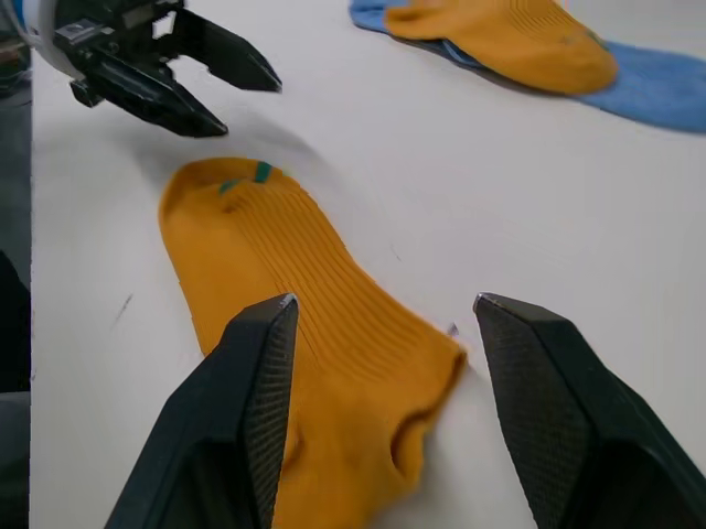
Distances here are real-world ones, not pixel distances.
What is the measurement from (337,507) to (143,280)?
14.5 centimetres

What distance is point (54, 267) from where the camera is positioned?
0.750 ft

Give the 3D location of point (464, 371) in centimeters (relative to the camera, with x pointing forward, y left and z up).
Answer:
(15.7, -4.1, -3.9)

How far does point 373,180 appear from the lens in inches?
9.48

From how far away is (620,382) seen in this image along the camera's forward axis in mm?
65

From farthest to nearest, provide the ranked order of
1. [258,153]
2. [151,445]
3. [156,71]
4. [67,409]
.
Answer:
[258,153] > [156,71] > [67,409] > [151,445]

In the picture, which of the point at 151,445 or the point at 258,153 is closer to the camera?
the point at 151,445

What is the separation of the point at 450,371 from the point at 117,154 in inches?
10.65

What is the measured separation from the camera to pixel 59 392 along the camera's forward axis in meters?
0.175

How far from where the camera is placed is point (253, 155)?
0.273 meters

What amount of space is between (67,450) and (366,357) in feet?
0.377

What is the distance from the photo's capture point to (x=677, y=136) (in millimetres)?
233

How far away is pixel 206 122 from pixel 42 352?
0.419ft

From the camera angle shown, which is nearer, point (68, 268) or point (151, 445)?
point (151, 445)

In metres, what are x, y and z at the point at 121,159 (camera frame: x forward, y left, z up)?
(0.293, 0.157, 0.072)

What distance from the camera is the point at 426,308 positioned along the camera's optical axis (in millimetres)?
179

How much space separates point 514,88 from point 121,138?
280 millimetres

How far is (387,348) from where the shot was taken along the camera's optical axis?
0.538 ft

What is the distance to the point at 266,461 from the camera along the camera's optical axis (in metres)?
0.070

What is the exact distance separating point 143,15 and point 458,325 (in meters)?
0.215

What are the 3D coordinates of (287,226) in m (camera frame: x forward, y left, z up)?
(0.216, 0.032, 0.019)

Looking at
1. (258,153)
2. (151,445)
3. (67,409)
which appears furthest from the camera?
(258,153)
